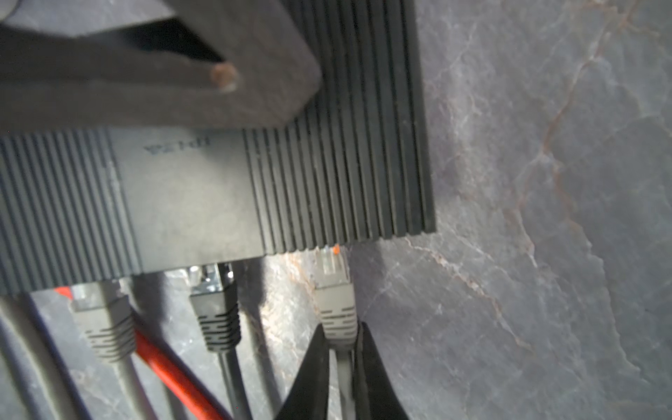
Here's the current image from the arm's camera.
Input: How long is a straight line from the fingertips to the dark grey plug at column 218, row 312?
Output: about 0.046 meters
